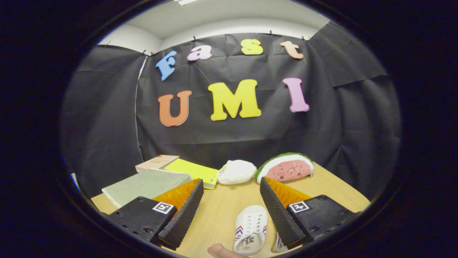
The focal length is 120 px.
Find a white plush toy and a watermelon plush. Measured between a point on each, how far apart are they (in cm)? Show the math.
White plush toy: at (236, 173), depth ≈ 47.3 cm
Watermelon plush: at (290, 166), depth ≈ 44.1 cm
Gap across the image ≈ 24.0 cm
Depth gap = 47.3 - 44.1 = 3.2 cm
Straight-line distance = sqrt(gap across the image^2 + depth gap^2) = sqrt(24.0^2 + 3.2^2) = 24.2 cm
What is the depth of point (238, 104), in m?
0.766
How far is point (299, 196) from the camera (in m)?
0.082
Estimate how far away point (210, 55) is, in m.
0.740
